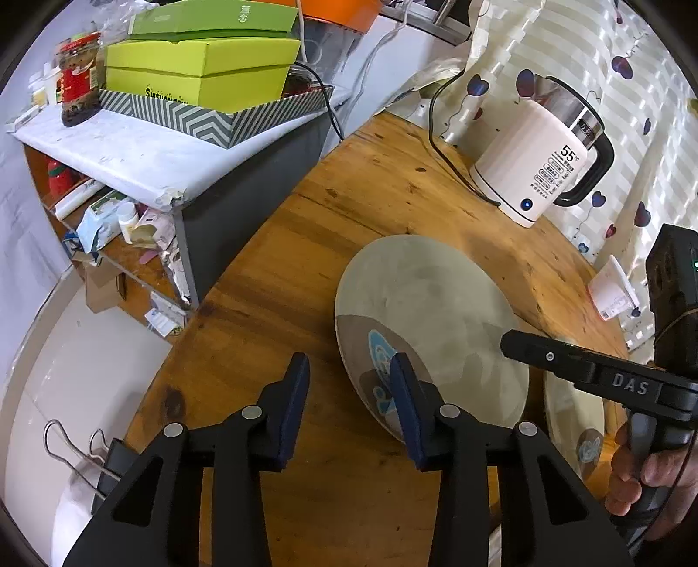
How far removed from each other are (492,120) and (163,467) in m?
0.633

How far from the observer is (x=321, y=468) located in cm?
10.5

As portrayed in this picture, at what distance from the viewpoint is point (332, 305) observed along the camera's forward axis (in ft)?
0.509

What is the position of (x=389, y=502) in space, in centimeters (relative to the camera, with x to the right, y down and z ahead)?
(2.2, 10.6, 10.3)

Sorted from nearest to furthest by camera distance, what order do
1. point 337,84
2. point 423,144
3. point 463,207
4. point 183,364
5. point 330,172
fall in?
1. point 183,364
2. point 330,172
3. point 463,207
4. point 423,144
5. point 337,84

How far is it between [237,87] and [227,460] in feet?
0.990

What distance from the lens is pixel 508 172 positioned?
1.022 feet

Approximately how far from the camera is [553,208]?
0.454 metres

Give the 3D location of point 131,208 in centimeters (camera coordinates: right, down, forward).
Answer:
(-39.1, -15.2, 35.0)

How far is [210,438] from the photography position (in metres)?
0.063

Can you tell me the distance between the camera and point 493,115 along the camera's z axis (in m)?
0.391

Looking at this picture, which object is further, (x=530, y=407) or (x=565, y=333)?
(x=565, y=333)

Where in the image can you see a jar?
(81, 79)

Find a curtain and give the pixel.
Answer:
[611, 87]

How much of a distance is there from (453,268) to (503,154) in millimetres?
273

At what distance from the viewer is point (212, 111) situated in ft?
0.576

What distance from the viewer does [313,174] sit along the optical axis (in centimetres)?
21.9

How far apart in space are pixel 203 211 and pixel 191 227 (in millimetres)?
21

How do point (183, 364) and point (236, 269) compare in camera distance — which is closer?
point (183, 364)
